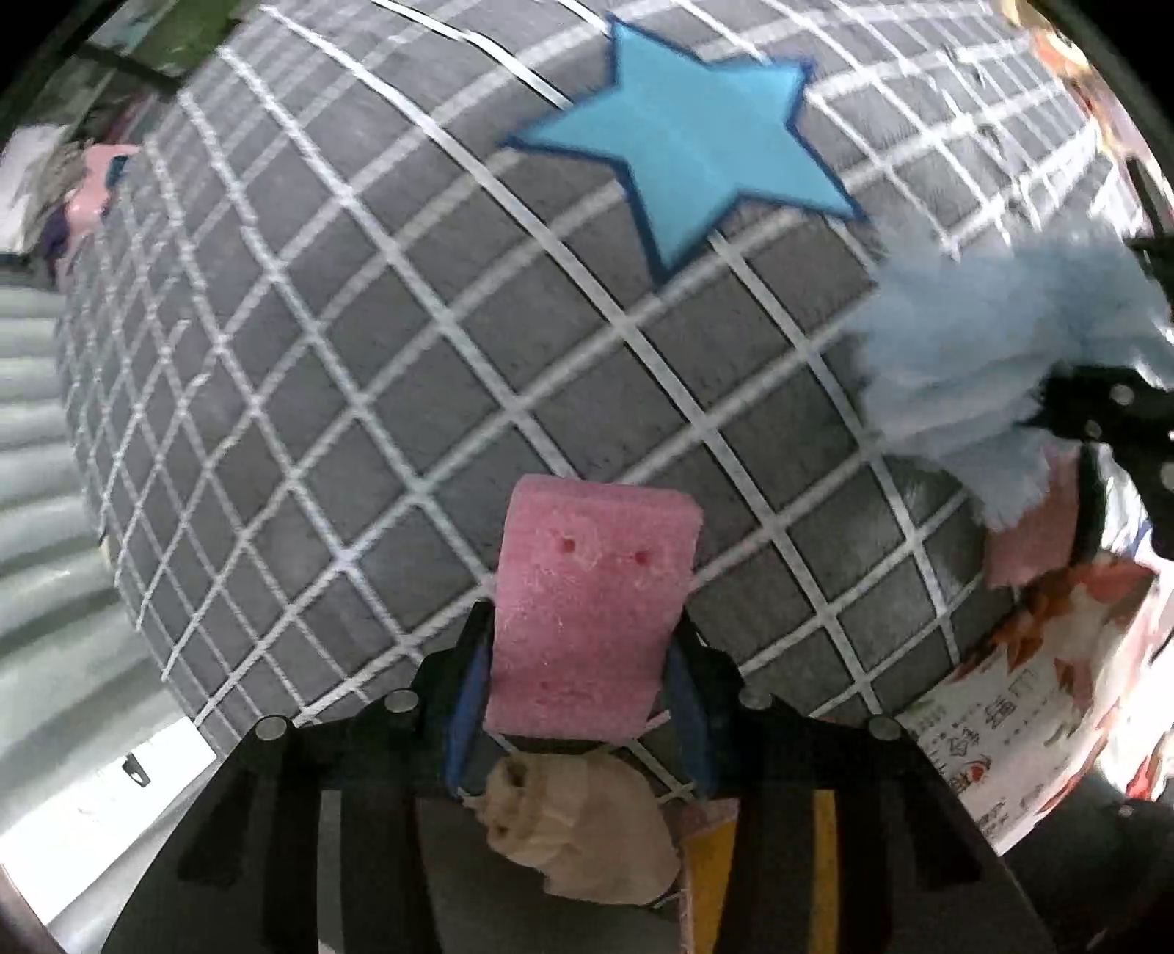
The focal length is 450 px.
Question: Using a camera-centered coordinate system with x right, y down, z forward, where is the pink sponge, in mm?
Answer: (4, 13, 93)

